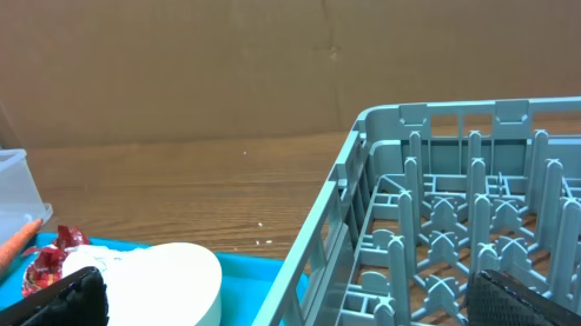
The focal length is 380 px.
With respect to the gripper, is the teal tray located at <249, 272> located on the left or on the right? Easy: left.
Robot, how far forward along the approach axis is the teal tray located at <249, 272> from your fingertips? 8.3 in.
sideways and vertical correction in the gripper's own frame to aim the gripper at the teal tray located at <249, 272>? Move the gripper 1.4 in to the left and 7.4 in down.
